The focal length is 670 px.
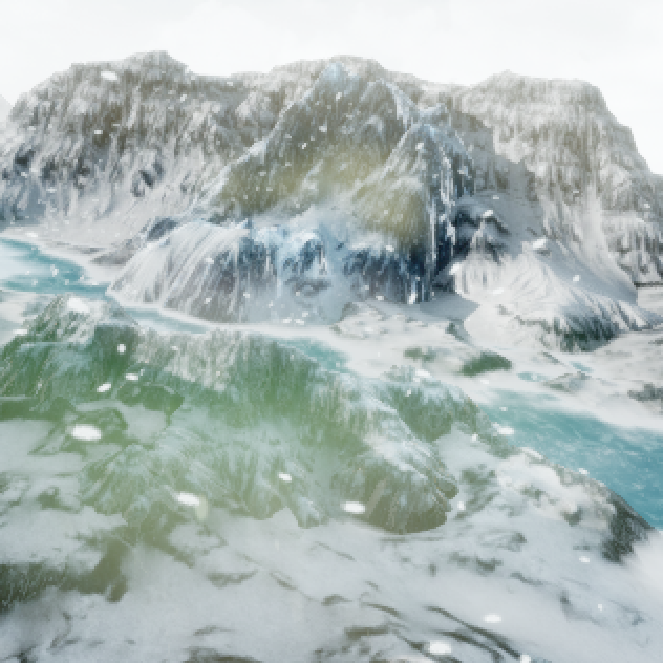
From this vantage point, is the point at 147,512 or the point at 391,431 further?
the point at 391,431

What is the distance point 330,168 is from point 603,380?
27.7 feet

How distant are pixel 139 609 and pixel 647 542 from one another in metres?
4.35

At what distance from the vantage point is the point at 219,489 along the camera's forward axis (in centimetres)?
549

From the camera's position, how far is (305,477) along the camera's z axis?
19.8 feet

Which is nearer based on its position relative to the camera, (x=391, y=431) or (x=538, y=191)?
(x=391, y=431)

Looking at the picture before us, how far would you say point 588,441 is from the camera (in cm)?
900

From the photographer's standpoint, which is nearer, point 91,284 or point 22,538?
point 22,538

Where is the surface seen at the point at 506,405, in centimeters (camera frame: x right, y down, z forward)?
(236, 94, 955)

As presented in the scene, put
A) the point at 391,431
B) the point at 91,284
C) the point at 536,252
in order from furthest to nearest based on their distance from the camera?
1. the point at 536,252
2. the point at 91,284
3. the point at 391,431

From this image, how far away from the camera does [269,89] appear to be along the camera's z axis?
66.2ft

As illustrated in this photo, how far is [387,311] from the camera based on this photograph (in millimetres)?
12687

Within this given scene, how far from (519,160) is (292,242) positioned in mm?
7774

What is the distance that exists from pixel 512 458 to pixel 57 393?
4361mm

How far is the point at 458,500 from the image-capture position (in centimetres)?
636

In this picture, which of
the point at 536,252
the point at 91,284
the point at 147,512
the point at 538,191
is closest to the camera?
the point at 147,512

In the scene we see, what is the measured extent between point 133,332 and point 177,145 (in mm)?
12962

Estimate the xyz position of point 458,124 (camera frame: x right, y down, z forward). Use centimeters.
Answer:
(370, -614, 1930)

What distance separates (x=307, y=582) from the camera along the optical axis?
4891 mm

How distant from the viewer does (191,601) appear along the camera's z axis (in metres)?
4.58

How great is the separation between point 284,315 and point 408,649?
299 inches

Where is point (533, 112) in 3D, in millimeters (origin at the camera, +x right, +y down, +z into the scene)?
(5589, -6161, 18332)

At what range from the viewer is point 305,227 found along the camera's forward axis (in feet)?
46.5
